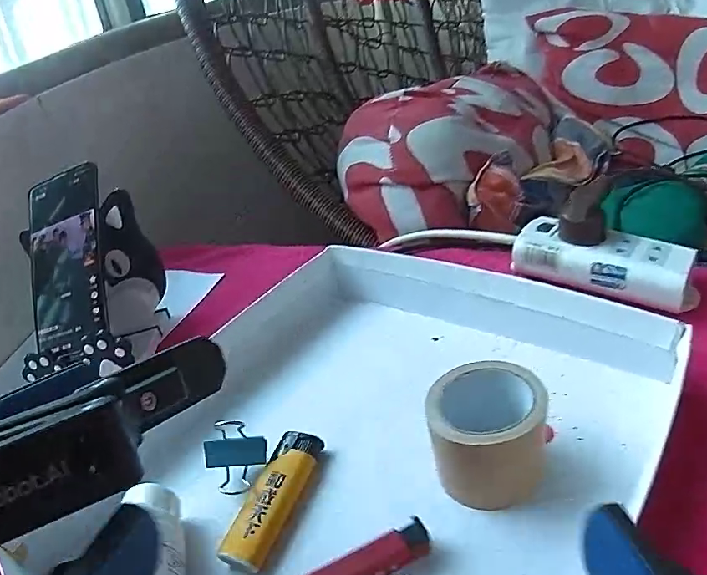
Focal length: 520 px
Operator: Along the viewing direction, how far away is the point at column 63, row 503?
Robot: Maybe 9.0 centimeters.
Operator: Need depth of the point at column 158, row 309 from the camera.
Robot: It's roughly 42.1 centimeters from the lens.
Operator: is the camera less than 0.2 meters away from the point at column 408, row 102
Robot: Nope.
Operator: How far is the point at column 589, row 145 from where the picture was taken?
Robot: The camera is 57.7 centimeters from the point at column 589, row 145.
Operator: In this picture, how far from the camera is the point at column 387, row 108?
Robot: Maybe 48.7 centimeters.
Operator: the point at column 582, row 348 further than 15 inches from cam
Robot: Nope.
